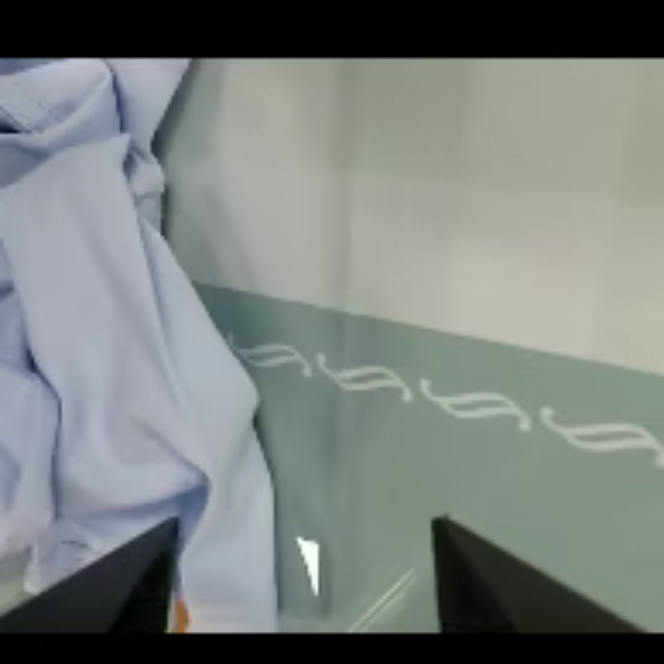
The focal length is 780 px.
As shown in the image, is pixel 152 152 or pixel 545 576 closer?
pixel 545 576

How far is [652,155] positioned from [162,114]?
0.505 ft

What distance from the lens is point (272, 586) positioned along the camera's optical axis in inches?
11.28

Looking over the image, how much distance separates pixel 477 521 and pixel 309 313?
0.282 ft

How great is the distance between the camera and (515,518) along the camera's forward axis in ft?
0.780

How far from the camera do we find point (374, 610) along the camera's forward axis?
10.61 inches

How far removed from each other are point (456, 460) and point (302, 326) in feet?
0.220

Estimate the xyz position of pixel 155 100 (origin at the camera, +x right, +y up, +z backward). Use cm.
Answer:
(-5.9, 7.6, -26.4)

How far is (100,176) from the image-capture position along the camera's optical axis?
0.252 m

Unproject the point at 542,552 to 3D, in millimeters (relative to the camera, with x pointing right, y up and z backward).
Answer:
(63, -67, -235)

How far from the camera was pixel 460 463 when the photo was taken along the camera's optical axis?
244 mm

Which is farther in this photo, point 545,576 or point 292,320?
point 292,320

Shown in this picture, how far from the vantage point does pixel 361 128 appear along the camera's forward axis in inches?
9.36

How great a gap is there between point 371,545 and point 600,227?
128mm

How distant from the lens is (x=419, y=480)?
0.828 ft

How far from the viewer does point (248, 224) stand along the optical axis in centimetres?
26.6

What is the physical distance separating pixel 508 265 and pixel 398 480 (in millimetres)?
80

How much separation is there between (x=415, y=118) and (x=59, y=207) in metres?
0.118

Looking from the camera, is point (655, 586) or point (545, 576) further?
point (655, 586)

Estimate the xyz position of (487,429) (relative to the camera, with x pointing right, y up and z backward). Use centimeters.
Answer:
(4.7, -2.9, -23.7)

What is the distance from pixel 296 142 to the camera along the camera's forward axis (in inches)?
9.83
